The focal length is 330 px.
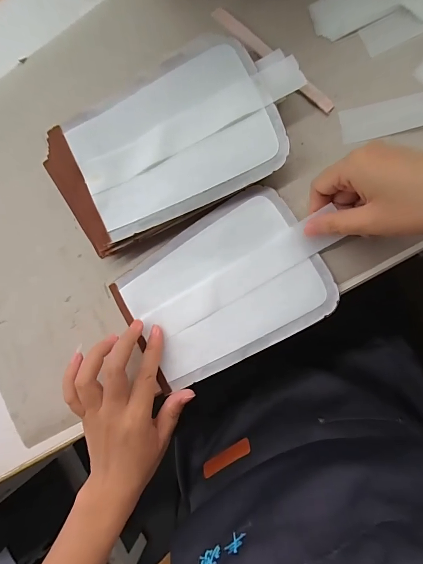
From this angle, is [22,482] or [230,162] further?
[22,482]

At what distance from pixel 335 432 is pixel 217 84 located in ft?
1.169

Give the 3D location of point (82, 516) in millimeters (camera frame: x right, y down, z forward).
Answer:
(-115, 210, 293)

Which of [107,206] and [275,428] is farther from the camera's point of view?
[275,428]

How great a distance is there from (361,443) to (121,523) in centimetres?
22.9

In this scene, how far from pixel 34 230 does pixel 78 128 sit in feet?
0.385

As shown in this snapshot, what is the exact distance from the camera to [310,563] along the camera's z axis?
20.0cm

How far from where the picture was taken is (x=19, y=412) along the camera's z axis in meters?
0.336

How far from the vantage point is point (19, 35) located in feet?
1.252

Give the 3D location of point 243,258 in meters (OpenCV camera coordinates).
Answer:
(0.030, -0.022, 0.306)

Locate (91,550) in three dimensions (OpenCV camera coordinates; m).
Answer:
(-0.104, 0.233, 0.284)

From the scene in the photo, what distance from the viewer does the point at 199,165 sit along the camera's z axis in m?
0.293

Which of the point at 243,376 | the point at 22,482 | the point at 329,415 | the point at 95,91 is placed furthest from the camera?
the point at 22,482

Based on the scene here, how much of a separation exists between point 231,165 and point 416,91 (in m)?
0.170

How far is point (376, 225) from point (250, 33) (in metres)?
0.221

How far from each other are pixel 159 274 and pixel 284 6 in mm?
274

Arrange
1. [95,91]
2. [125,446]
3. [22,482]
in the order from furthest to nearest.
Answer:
[22,482], [95,91], [125,446]

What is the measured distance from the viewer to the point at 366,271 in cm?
28.8

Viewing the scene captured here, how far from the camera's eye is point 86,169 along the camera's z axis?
298mm

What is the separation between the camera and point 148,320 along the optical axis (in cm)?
32.0

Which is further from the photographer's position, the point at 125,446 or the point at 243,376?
the point at 243,376

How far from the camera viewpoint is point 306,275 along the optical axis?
0.963ft

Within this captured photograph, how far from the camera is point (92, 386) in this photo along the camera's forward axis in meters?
0.282
